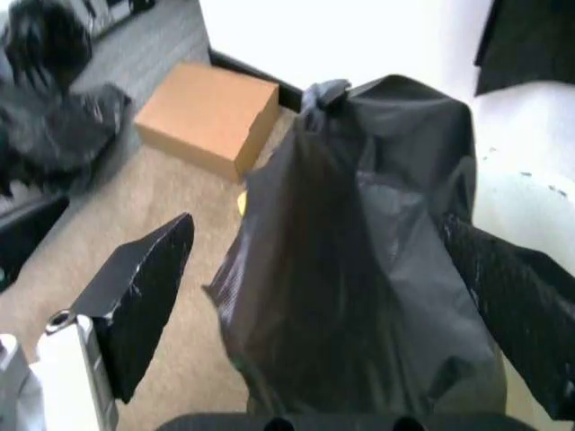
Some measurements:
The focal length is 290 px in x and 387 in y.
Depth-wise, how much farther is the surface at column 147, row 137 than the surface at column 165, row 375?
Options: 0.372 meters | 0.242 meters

0.242 meters

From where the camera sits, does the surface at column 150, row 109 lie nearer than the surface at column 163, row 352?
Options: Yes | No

No

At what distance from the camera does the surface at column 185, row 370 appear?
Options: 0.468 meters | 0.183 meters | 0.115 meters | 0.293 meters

0.468 meters

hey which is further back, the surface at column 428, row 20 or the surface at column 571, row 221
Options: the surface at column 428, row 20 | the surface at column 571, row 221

the surface at column 428, row 20

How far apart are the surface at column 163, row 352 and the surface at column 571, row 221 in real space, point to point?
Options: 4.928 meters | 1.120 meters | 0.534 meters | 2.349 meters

0.534 meters

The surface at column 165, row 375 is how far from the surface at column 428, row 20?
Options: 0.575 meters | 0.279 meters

0.575 meters

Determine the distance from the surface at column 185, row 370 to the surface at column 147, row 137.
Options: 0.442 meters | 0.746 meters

0.442 meters

